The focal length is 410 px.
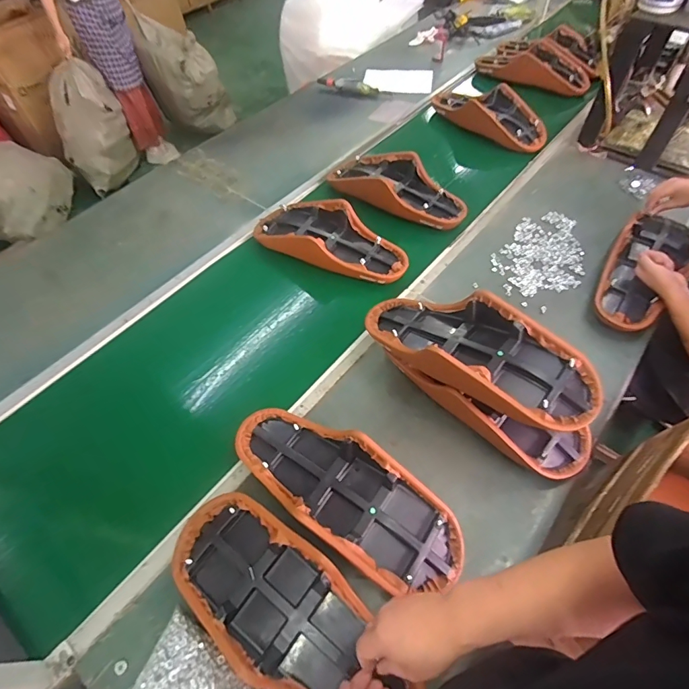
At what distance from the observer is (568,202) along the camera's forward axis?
4.387 ft

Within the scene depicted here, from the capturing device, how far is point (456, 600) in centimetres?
43.4

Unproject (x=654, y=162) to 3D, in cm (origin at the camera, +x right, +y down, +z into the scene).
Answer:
(104.5, -61.4, 137.9)

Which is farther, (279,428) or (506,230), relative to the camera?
(506,230)

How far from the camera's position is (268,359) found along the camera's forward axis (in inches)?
39.60

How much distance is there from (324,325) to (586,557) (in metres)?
0.784

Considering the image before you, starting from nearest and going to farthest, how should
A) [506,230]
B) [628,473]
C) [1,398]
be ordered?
[628,473]
[1,398]
[506,230]

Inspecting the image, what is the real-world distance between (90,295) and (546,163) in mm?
1499

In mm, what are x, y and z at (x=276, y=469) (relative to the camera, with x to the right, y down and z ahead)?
(-132, 240, 787)

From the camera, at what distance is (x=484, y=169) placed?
160.2 cm

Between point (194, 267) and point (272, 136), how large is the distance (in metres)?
0.794

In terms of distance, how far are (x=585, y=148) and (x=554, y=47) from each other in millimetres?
674

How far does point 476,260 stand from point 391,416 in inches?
20.83

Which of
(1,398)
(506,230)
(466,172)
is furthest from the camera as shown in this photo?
(466,172)

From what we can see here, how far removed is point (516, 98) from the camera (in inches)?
60.08

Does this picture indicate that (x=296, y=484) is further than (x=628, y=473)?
No

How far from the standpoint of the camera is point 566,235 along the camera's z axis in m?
1.197

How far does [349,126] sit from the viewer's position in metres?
1.679

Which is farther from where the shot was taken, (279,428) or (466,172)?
(466,172)

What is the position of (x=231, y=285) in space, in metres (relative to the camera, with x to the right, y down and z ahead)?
(-0.354, -0.184, 1.277)

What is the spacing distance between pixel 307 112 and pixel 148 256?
3.193ft

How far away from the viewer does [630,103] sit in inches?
57.82

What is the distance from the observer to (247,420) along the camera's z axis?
85.9 cm
